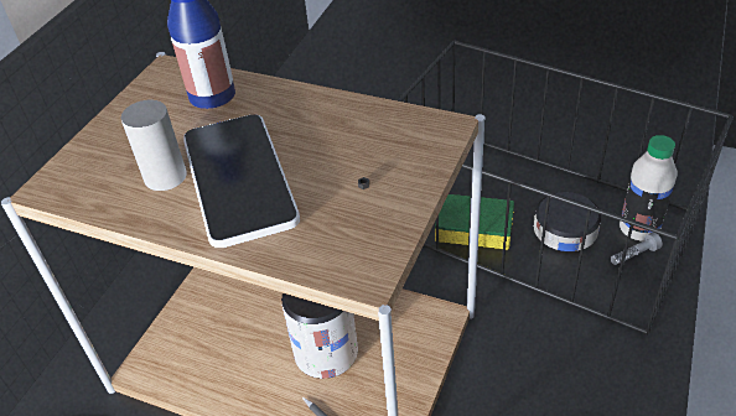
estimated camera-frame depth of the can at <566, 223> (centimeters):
98.5
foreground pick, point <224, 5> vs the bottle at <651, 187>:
bottle at <651, 187>
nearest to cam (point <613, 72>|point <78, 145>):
point <78, 145>
